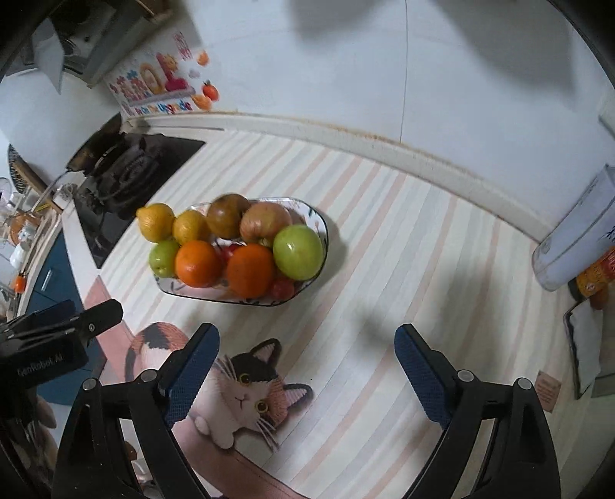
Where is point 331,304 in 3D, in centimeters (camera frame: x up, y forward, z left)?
(-5.2, 28.3, -3.1)

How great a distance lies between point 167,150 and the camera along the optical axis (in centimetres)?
53.8

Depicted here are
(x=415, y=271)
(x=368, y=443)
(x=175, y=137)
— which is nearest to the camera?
(x=368, y=443)

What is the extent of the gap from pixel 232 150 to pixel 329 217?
0.294 m

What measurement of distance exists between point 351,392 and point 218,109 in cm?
64.8

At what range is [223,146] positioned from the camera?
0.479 meters

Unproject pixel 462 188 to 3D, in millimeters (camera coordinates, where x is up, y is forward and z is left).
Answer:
(116, 306, -250)

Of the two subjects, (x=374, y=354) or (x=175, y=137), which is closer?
(x=374, y=354)

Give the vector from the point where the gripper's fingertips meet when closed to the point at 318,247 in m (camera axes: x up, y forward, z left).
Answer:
(0.051, 0.120, -0.012)

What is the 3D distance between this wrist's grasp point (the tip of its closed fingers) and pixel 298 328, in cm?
15.3

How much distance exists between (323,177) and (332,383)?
30.9 centimetres

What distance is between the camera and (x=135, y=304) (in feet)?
1.084

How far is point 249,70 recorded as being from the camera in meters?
0.333

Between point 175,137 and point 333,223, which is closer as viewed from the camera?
point 333,223

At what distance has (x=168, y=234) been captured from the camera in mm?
317

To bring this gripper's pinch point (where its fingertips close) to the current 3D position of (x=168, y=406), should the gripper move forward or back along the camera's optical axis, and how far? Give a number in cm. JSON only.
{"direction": "back", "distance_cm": 7.0}

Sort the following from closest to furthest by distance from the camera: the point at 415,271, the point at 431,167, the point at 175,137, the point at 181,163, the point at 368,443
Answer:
the point at 368,443 < the point at 415,271 < the point at 431,167 < the point at 181,163 < the point at 175,137

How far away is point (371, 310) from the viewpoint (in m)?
0.271

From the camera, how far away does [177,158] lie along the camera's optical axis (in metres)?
0.501

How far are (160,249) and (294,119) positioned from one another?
33.8cm

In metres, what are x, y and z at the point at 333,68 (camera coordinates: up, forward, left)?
(0.287, 0.266, -0.042)

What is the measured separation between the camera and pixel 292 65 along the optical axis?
291mm

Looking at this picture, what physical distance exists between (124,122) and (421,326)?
140.4 cm

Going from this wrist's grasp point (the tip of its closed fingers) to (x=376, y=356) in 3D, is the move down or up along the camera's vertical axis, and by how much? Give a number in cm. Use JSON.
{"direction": "down", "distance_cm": 7.2}

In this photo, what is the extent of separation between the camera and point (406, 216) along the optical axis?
0.320 m

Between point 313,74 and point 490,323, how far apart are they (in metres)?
0.445

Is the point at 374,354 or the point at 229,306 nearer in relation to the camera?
the point at 374,354
